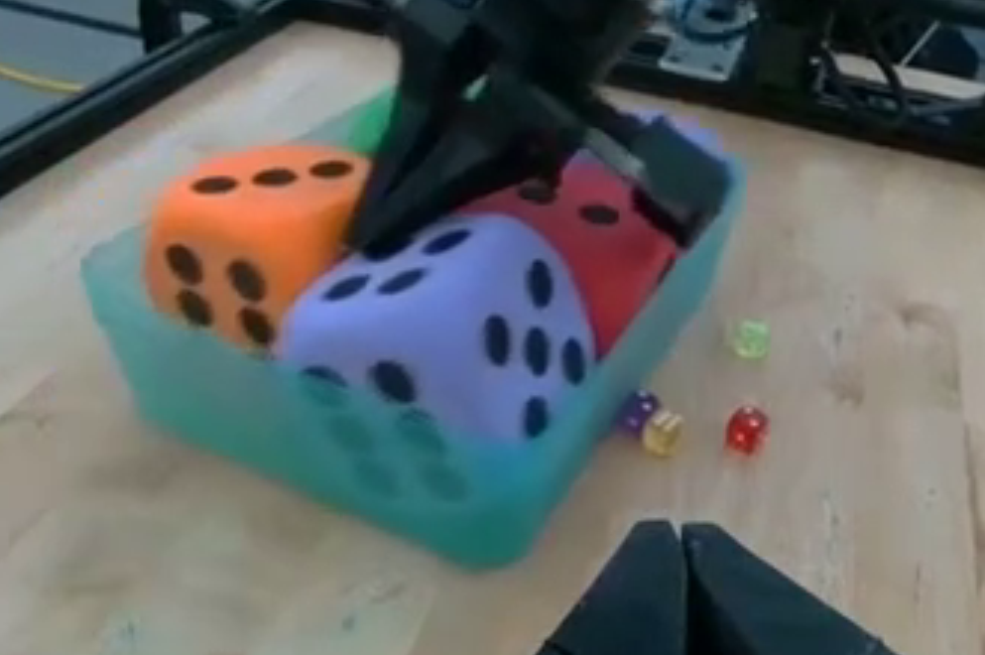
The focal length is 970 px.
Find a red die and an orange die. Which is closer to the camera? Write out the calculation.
Red die: pixel (596, 230), depth ~ 36.4 cm
Orange die: pixel (248, 230), depth ~ 33.0 cm
Depths: 33.0 < 36.4
Answer: orange die
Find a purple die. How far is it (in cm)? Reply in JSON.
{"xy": [438, 334], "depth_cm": 30.4}
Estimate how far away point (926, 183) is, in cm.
63.8
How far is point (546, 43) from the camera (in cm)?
32.2
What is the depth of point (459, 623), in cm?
32.3
